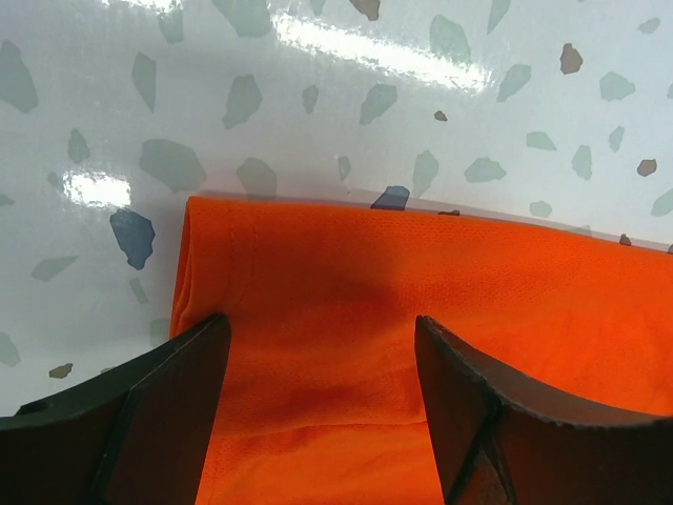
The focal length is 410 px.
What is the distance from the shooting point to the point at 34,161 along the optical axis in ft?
0.384

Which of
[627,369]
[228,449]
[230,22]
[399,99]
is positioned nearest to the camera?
[230,22]

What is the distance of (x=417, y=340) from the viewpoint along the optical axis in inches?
5.61

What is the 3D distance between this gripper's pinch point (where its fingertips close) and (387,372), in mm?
45

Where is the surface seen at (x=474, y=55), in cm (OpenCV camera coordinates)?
(4.4, -6.7, 13.5)

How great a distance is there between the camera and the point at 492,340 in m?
0.187

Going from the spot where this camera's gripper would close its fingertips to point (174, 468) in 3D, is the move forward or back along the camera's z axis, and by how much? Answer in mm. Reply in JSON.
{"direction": "back", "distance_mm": 51}

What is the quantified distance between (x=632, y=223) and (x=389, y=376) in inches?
5.15

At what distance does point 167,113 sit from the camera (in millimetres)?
121

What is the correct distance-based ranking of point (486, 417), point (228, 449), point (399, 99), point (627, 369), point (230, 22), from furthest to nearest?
point (627, 369) → point (228, 449) → point (399, 99) → point (230, 22) → point (486, 417)

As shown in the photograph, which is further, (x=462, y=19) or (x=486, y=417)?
(x=462, y=19)

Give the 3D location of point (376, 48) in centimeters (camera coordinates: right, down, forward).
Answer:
(1.1, -6.5, 12.7)

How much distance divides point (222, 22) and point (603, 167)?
0.154m

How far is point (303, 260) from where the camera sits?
14.1 centimetres

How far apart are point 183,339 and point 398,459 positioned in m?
0.139

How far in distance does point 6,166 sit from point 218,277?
67 millimetres

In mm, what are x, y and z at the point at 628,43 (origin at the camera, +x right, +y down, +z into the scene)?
(104, -77, 147)

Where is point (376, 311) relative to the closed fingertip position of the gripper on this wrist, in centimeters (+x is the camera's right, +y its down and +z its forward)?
(2.1, -0.3, 1.2)

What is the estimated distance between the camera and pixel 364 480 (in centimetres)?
20.4

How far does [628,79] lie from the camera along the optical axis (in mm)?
154

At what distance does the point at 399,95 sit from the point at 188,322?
0.104 meters

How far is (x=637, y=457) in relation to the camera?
44 mm

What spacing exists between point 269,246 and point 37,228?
71 millimetres

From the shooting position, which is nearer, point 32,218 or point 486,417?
point 486,417

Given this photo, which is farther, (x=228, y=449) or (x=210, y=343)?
(x=228, y=449)

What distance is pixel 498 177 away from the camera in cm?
15.8

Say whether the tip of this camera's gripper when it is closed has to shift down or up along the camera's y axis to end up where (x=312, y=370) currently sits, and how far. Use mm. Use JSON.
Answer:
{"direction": "down", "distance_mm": 21}
